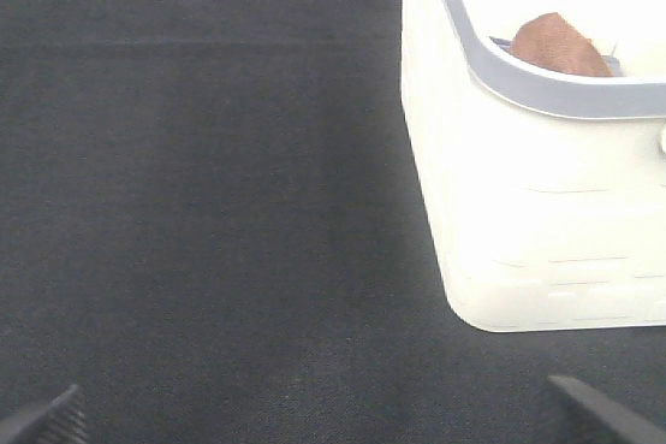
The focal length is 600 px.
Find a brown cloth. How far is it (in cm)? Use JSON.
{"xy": [560, 46], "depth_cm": 47.4}
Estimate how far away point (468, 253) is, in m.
0.376
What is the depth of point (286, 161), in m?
0.542
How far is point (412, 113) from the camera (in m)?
0.512
